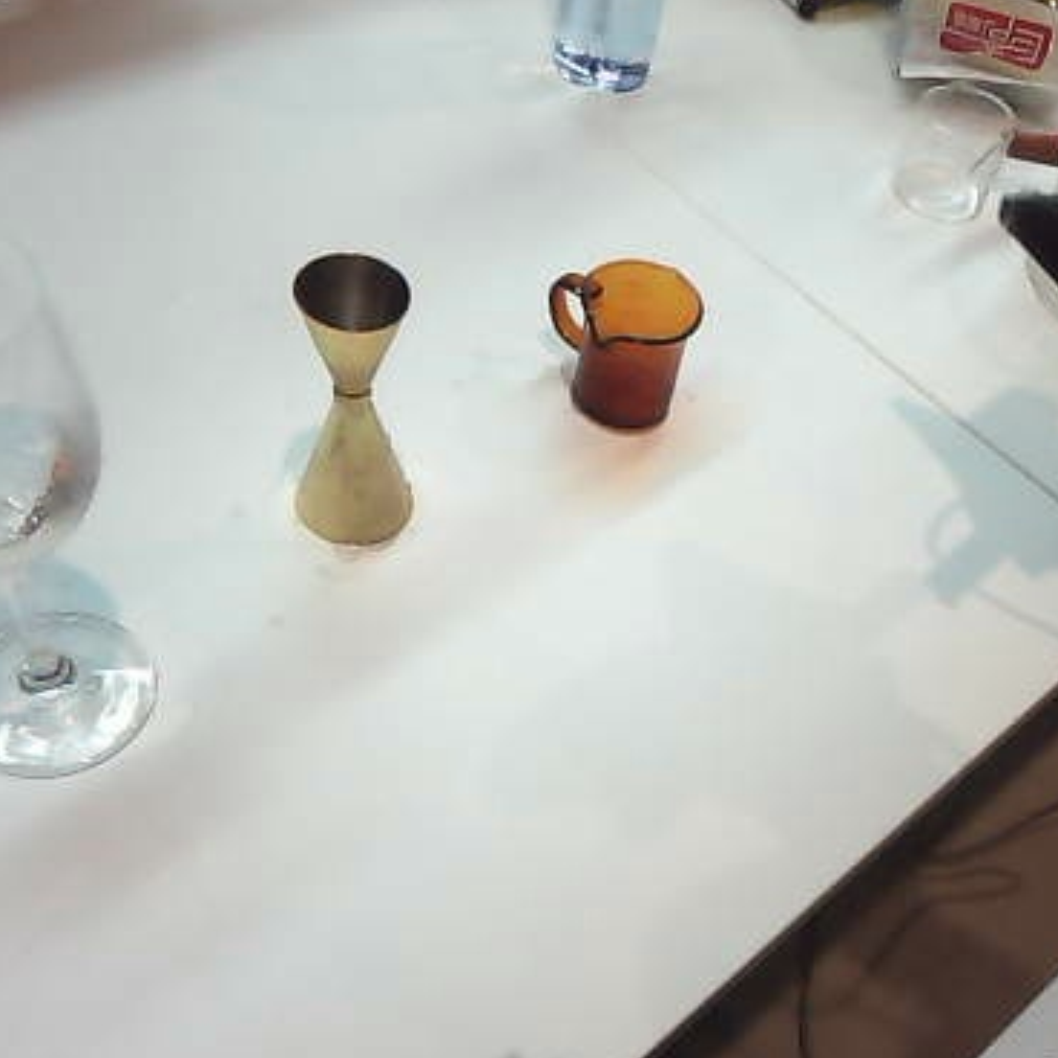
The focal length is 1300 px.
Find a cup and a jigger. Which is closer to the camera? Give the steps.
Cup: pixel (639, 306), depth ≈ 63.5 cm
Jigger: pixel (352, 294), depth ≈ 50.5 cm
Comparison: 50.5 < 63.5
Closer to the camera: jigger
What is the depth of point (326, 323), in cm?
49.7
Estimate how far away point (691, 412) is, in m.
0.665
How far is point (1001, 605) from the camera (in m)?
0.624
